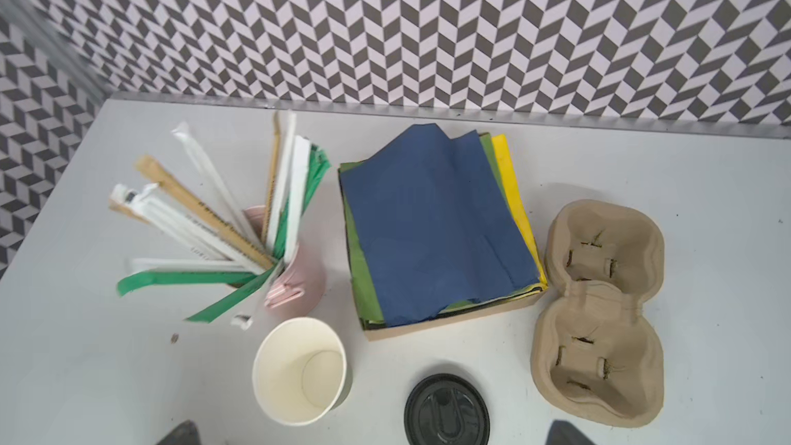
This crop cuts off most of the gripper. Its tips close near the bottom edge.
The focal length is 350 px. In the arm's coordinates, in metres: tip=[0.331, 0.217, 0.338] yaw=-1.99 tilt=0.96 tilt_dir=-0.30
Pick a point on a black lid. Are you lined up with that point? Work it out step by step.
Black lid: at (445, 406)
Where the gripper would land, going straight down: (397, 439)
Gap right in the picture ≈ 0.051 m
Gap up in the picture ≈ 0.029 m
Picture right, in the arm's axes = (cos(yaw), sin(yaw)) = (cos(-1.99), sin(-1.99)) = (-0.407, -0.913)
Picture up, in the arm's axes = (-sin(yaw), cos(yaw)) = (0.913, -0.407)
Move = gap right × picture right + gap up × picture up = 0.051 × (-0.407, -0.913) + 0.029 × (0.913, -0.407) = (0.006, -0.058) m
Target = tip + move = (0.331, 0.217) + (0.006, -0.058) = (0.337, 0.159) m
Distance to move = √(0.006² + (-0.058)²) = 0.058 m
Lined up (within 0.02 m)? 0.058 ≥ 0.02, so no
